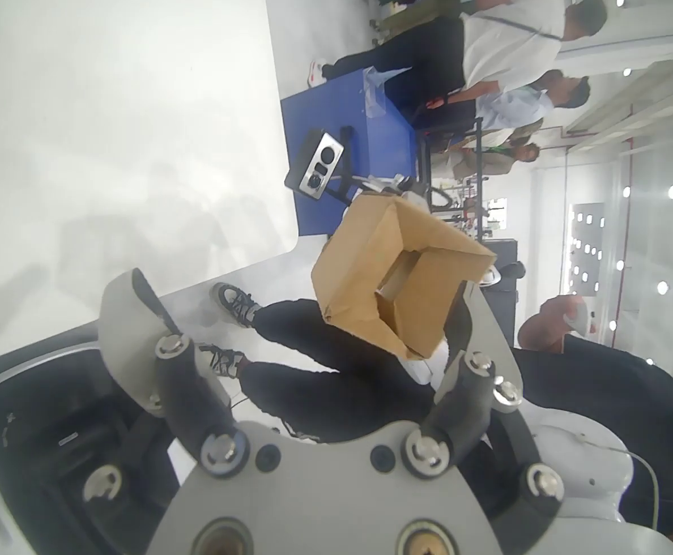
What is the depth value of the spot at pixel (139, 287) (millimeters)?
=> 81mm.
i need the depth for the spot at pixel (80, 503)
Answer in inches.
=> 20.8in.
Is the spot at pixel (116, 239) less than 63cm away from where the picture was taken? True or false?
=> True.
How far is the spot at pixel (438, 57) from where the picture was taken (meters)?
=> 1.496m.
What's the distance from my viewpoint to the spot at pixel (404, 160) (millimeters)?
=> 1063mm.
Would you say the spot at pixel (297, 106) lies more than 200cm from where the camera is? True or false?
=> False.
